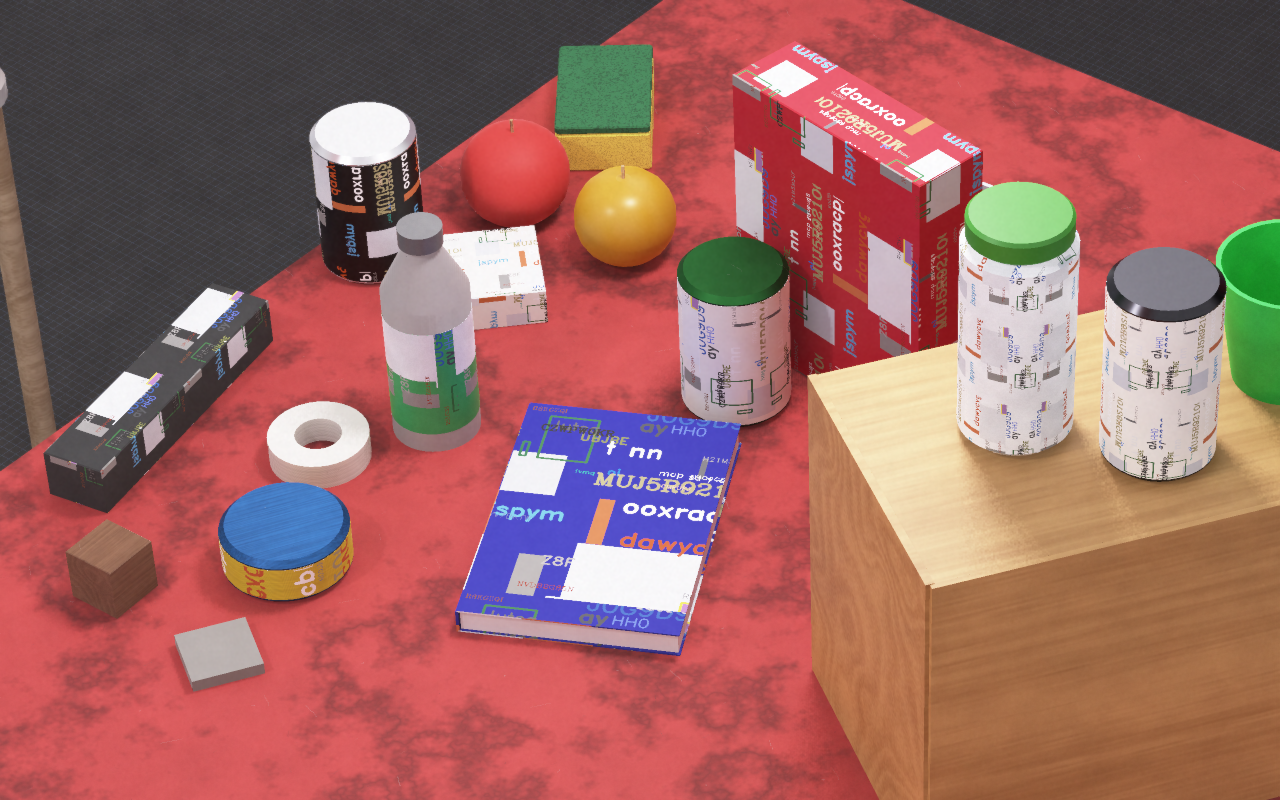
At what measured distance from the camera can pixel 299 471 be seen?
8.615ft

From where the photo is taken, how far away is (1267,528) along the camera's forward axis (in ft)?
7.335

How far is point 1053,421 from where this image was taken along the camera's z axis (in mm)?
2254

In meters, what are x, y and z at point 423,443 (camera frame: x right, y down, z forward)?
(-0.144, 0.029, 2.655)

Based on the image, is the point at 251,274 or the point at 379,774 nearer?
the point at 379,774

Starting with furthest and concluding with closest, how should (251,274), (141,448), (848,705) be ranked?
(251,274) → (141,448) → (848,705)

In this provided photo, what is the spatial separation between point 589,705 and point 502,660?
2.75 inches

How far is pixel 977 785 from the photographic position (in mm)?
2291

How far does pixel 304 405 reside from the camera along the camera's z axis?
267.1cm

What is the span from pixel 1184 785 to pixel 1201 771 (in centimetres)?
1.3

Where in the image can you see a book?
(601, 529)

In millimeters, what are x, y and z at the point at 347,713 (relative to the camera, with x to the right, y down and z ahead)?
(-181, 194, 2464)

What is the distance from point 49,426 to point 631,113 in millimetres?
1420

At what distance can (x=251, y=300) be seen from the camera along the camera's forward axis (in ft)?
8.973

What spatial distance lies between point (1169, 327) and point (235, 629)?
669mm

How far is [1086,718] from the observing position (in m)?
2.285

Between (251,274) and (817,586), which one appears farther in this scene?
(251,274)

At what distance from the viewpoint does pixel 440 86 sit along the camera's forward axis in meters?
4.667
